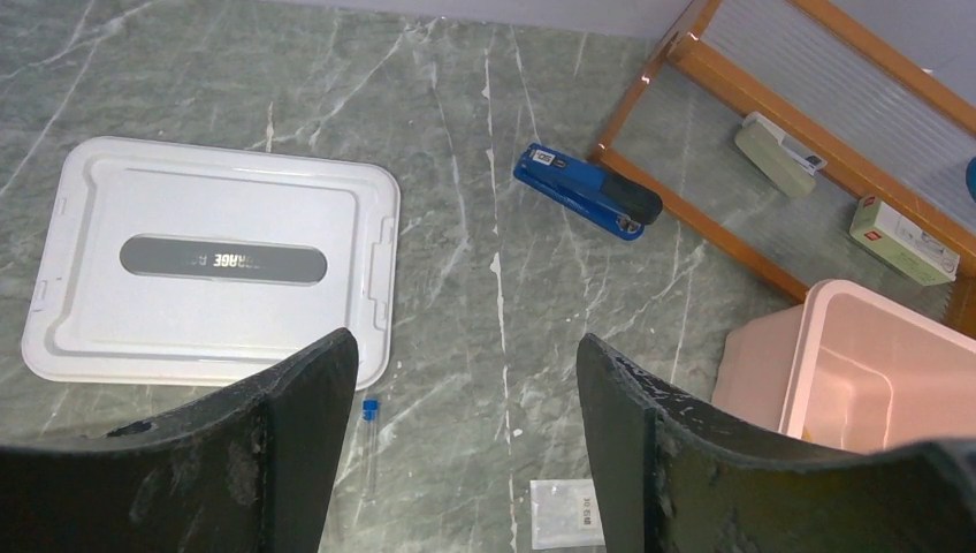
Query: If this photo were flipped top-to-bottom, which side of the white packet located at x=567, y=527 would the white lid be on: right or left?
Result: Left.
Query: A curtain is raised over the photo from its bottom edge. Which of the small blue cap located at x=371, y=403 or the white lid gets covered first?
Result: The small blue cap.
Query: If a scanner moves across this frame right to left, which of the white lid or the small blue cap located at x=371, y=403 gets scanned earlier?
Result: The small blue cap.
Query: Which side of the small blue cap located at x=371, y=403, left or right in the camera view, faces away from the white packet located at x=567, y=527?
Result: Left.
